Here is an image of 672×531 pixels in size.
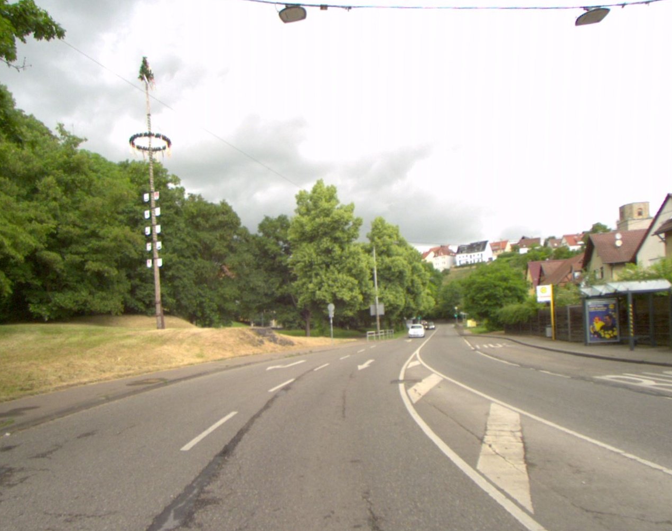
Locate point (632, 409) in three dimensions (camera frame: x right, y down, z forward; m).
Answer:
(5.45, 2.71, 9.25)

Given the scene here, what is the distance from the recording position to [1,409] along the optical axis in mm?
9322

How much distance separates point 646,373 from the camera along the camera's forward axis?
1419 centimetres

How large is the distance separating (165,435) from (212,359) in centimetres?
1515

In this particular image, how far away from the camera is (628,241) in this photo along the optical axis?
52684 mm

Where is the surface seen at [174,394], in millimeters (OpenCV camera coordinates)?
(-4364, 3406, 12130)

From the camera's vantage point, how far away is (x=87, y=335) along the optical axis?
25.9 metres

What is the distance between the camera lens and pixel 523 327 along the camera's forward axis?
42.1 metres

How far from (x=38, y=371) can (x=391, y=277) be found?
49135mm

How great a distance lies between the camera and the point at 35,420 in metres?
8.24

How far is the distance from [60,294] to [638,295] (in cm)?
3618

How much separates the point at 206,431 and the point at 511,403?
6234 millimetres

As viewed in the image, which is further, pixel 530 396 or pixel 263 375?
pixel 263 375

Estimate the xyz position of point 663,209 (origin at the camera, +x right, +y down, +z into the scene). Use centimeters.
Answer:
(2686, -433, 4405)

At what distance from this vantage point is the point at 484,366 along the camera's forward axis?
59.8ft

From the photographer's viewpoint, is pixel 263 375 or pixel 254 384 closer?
pixel 254 384

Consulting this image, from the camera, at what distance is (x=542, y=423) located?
26.2 ft

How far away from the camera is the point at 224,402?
34.8ft

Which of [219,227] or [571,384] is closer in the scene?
[571,384]

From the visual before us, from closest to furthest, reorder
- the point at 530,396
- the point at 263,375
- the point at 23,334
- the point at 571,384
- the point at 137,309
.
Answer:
the point at 530,396 < the point at 571,384 < the point at 263,375 < the point at 23,334 < the point at 137,309

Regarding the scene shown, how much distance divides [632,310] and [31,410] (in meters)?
24.0

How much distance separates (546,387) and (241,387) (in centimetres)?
810

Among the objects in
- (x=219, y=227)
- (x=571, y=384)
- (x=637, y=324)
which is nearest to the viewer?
(x=571, y=384)
